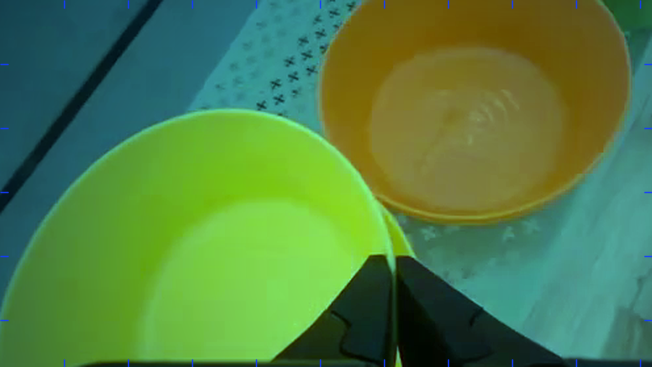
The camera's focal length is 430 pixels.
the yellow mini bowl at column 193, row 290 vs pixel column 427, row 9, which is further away Pixel column 427, row 9 is the farther one.
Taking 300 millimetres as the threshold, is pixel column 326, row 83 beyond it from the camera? No
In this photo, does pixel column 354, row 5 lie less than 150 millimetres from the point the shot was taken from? No
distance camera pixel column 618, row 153 The camera is 314 millimetres from pixel column 618, row 153.
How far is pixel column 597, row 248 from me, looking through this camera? Pixel column 597, row 248 sits about 295 millimetres away.
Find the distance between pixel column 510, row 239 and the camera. Looks like 316 millimetres.
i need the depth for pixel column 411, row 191 It's 198 millimetres away.
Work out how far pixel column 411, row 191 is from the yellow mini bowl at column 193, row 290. About 104 millimetres, straight-line.
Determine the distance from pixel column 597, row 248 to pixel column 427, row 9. Around 218 millimetres, point to point.
